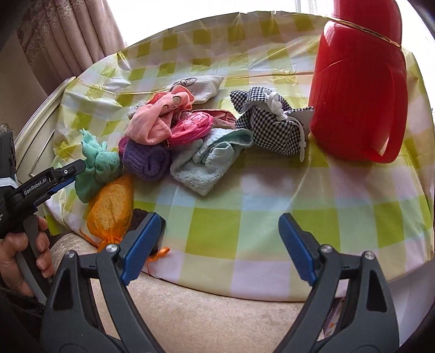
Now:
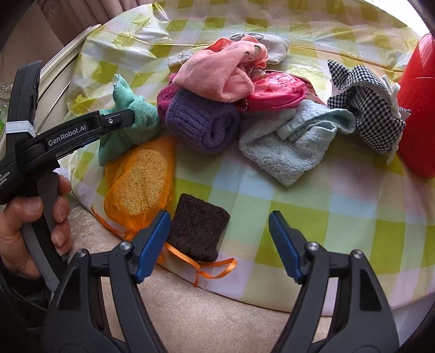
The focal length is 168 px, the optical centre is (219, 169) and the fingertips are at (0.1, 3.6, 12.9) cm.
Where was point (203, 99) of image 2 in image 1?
[140, 144]
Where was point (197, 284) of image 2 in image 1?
[150, 273]
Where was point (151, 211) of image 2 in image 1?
[117, 224]
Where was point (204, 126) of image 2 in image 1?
[141, 163]
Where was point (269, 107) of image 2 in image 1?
[182, 142]
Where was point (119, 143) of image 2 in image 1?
[95, 181]
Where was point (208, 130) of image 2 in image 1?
[146, 165]
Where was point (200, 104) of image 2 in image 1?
[139, 148]
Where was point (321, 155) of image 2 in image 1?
[225, 168]
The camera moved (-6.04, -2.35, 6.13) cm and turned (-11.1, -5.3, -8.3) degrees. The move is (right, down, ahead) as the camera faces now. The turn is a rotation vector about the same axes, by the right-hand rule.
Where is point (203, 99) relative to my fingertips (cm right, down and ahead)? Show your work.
In image 1: (140, 144)
Lens distortion: too large to triangulate
Depth by eye ~ 12.9 cm
Right of the camera ~ -1.3 cm
Down from the camera ~ -5.8 cm
From the fingertips = (right, down, depth) - fingertips = (-1.3, -5.8, 12.9) - (0.1, 3.6, 12.9) = (-1.4, -9.4, 0.0) cm
Would closing now pinch that exact spot? no
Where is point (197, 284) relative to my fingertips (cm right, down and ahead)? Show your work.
In image 1: (150, 273)
Lens distortion: significant, but it mostly cancels in the depth
Without the rotation = (150, 273) rotated by (11.1, 5.3, 8.3) degrees = (162, 221)
Parallax in y = 221 - 284 = -63 px
Pixels from centre = 221 - 169 = 52 px
Depth = (focal length * move down - pixels from centre * move ahead) / parallax = (168 * (-2.35) - 52 * 6.13) / (-63) = (-394.8 - 318.76) / (-63) = -713.56 / (-63) = 11.3 cm
Right of the camera ~ -1.8 cm
Down from the camera ~ 9.5 cm
From the fingertips = (right, down, depth) - fingertips = (-1.8, 9.5, 11.3) - (0.1, 3.6, 12.9) = (-1.9, 5.9, -1.6) cm
Would closing now pinch that exact spot? no
